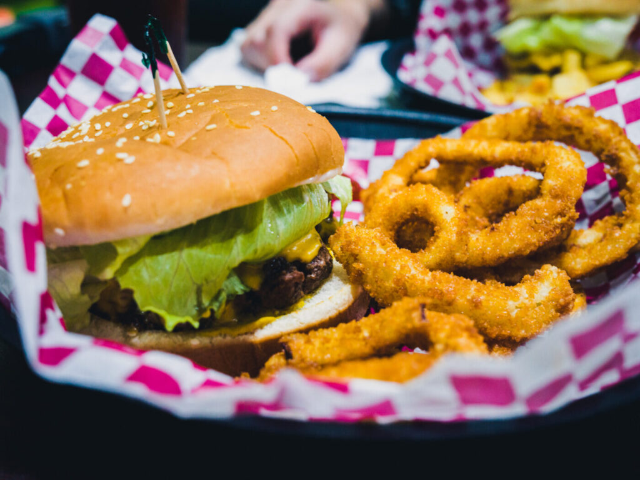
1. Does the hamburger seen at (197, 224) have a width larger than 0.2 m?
no
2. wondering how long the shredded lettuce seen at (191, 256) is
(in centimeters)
10.8
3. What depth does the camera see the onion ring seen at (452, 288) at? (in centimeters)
24.3
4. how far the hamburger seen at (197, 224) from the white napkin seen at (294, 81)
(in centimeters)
30.6
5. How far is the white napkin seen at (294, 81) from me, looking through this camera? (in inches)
20.5
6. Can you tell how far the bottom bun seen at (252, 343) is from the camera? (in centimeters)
24.3
